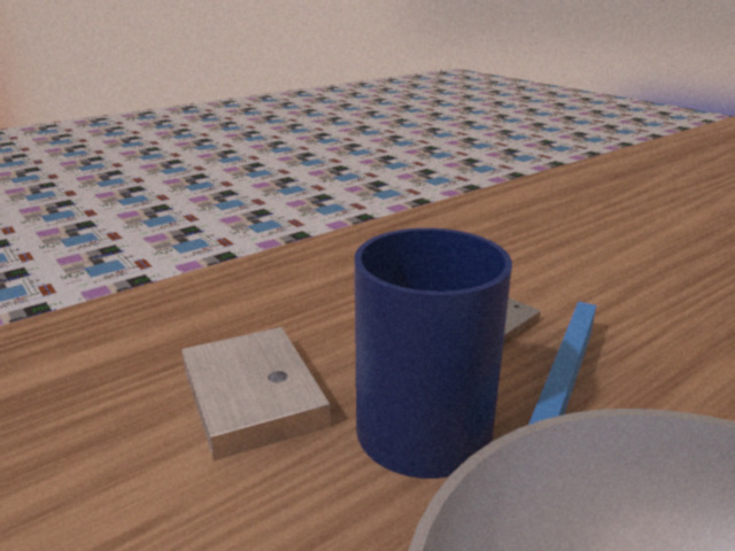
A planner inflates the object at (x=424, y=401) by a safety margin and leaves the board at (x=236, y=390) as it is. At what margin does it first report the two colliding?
0.5 inches

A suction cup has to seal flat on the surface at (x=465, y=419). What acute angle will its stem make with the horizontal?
0 degrees

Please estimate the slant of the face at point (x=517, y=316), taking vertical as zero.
89 degrees

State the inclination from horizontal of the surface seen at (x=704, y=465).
74 degrees

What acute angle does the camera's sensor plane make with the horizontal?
63 degrees

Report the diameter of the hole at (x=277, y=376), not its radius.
0.4 inches

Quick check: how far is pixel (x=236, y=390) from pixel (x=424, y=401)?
4.3 inches

